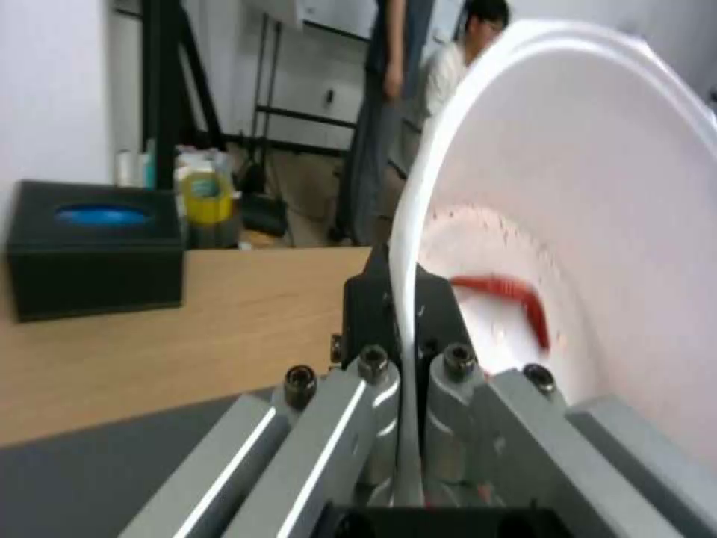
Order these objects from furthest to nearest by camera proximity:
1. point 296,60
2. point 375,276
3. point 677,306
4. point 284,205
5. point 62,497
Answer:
point 296,60
point 284,205
point 62,497
point 677,306
point 375,276

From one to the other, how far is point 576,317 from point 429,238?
10.3 cm

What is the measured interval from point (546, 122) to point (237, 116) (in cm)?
289.7

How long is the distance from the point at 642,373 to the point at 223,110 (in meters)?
2.912

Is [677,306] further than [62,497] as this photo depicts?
No

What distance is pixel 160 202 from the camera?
59.9cm

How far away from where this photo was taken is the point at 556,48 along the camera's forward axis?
158 millimetres

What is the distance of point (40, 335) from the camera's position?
48.8 centimetres

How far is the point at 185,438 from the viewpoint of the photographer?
0.455 metres

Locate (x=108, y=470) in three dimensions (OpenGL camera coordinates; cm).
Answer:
(-28.1, -16.9, -40.7)

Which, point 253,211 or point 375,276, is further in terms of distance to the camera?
point 253,211

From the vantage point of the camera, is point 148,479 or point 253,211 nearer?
point 148,479

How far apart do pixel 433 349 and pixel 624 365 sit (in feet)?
0.578

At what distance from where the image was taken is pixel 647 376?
0.206 metres

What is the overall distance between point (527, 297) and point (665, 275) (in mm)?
73

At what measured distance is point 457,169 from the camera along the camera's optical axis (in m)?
0.192

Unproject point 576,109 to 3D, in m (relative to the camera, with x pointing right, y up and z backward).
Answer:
(0.111, 0.061, -0.182)

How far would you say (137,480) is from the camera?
16.07 inches

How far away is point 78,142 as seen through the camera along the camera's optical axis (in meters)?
0.516

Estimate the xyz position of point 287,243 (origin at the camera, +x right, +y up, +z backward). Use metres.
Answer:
(-0.421, 0.131, -2.220)

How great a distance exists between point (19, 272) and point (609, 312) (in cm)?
61.5

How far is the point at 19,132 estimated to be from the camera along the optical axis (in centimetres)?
47.7

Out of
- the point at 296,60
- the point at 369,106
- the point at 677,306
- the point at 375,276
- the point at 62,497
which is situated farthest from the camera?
the point at 296,60
